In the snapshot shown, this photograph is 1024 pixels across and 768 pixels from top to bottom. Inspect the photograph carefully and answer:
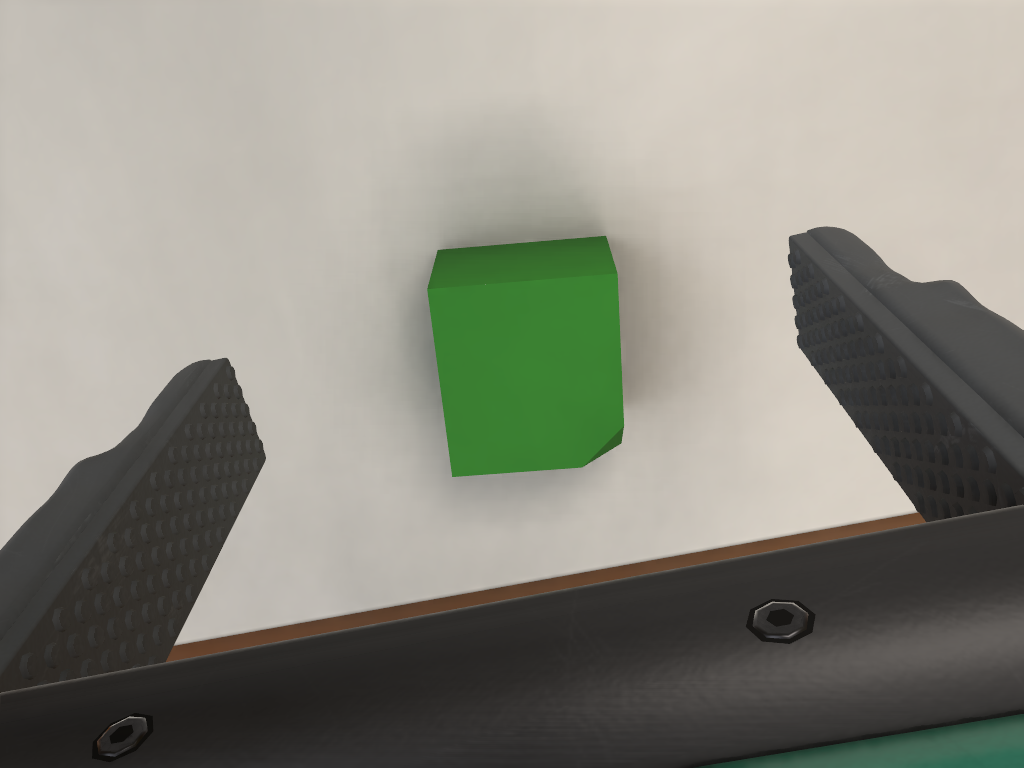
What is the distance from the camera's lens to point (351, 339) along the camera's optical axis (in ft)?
0.91

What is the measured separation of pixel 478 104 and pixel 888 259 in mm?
124

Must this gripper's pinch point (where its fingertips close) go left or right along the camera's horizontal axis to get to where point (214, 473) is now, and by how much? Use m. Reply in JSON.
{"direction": "left", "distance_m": 0.054}

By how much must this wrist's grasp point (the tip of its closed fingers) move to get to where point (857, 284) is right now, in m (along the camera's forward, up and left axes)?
(-0.039, 0.009, -0.054)

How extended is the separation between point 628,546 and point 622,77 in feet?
0.49

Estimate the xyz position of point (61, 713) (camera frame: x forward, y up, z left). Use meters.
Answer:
(0.076, -0.027, 0.037)

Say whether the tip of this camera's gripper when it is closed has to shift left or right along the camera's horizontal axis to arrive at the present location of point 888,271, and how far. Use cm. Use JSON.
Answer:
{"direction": "right", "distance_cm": 6.0}

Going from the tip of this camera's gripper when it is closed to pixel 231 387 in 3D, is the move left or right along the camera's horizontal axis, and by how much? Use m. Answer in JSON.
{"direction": "left", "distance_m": 0.055}

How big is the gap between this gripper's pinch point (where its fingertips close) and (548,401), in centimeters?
6.5

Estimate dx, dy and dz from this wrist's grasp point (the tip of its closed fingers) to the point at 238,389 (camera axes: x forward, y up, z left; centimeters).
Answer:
(0.0, -0.7, 5.5)

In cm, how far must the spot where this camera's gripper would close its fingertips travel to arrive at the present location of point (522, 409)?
6.6

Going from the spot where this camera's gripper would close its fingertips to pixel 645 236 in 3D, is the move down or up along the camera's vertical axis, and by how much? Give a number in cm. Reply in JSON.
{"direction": "up", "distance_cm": 3.5}

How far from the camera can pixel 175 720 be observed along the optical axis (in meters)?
0.07

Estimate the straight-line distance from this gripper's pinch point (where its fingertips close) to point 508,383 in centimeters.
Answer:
6.1

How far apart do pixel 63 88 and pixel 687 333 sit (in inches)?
7.28

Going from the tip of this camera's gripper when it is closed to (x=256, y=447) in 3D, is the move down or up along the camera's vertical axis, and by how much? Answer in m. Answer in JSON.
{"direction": "down", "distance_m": 0.019}

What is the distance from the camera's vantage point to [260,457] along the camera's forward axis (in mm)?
192

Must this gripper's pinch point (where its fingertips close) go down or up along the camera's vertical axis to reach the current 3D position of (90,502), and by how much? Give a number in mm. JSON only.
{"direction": "down", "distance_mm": 24}

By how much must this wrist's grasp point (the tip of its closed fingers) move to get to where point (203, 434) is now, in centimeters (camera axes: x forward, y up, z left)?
(-2.0, -1.5, 5.5)

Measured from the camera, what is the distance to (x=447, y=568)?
0.31 meters
